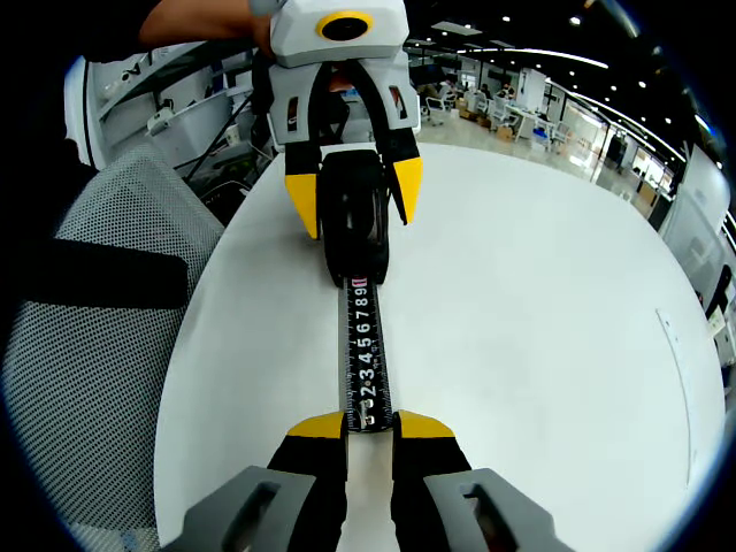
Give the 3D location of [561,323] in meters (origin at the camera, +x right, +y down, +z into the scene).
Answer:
(0.164, 0.027, 0.161)

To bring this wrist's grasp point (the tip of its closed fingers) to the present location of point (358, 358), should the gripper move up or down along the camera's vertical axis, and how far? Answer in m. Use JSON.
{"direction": "up", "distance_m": 0.024}

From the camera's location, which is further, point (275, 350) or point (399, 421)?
point (275, 350)

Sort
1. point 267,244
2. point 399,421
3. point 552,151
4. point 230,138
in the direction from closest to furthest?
point 399,421, point 267,244, point 230,138, point 552,151

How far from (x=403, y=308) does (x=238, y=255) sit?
0.170m

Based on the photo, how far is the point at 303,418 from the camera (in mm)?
127

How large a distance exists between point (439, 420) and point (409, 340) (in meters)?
0.056

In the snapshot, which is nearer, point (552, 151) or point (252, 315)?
point (252, 315)

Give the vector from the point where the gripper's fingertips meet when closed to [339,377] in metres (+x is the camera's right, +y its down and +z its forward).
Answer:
(-0.023, -0.009, 0.019)

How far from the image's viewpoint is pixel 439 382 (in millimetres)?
140

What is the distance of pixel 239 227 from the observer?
0.827 ft

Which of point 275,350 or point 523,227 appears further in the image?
point 523,227

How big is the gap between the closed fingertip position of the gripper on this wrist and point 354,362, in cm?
2.7

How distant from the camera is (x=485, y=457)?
0.108 meters

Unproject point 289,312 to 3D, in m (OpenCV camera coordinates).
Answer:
(-0.061, 0.015, 0.176)

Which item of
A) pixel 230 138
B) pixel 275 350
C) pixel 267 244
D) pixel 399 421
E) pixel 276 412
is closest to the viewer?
pixel 399 421

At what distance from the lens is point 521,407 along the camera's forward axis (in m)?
0.124

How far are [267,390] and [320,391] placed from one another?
3.5 centimetres

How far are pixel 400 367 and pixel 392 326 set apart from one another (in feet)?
0.102

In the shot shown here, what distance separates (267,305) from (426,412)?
0.454 feet

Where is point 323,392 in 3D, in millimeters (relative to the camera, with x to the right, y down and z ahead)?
(-28, 61, 138)

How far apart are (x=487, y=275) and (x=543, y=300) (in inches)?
2.33

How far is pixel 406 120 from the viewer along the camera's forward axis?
0.129m

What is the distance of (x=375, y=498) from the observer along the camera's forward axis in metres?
0.097

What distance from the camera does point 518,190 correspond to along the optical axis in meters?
0.307

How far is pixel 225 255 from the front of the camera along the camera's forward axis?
0.722 ft

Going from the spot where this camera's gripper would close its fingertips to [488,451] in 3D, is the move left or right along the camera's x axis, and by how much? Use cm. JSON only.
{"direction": "right", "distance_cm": 6.6}
